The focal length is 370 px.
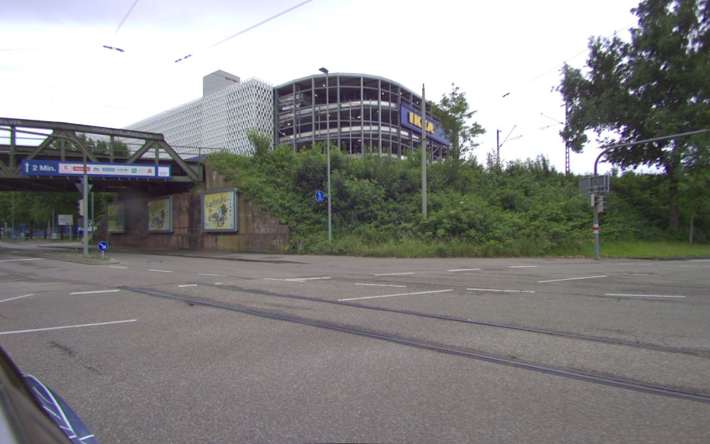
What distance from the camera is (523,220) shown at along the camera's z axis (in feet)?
72.0

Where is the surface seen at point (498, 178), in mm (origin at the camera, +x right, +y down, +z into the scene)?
(12561, -3507, 31169)

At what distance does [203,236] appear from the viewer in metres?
26.6

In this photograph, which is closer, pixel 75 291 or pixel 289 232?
pixel 75 291

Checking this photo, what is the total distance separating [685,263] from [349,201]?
16.1 m

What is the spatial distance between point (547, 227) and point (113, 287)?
2214 centimetres

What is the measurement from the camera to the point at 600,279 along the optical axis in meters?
10.3

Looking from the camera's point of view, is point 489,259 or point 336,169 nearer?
point 489,259

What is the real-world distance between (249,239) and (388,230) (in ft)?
29.2

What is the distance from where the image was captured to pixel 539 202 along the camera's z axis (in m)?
26.5

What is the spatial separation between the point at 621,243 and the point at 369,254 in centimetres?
1645

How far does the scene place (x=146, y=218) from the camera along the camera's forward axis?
31.2 metres

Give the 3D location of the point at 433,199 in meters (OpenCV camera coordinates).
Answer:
(5.18, -1.26, 22.79)

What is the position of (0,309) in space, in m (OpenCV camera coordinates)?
(-7.06, 1.74, 7.46)

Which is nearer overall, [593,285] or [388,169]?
[593,285]

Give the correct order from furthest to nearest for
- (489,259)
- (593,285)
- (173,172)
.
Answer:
(173,172), (489,259), (593,285)

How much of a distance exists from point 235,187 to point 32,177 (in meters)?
13.6

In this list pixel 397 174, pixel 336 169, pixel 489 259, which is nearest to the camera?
pixel 489 259

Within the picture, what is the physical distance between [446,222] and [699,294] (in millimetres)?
12447

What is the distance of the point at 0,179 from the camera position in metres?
24.4

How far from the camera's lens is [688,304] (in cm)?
664

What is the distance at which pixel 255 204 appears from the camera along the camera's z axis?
76.8 feet

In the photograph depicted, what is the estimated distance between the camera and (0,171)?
2446cm
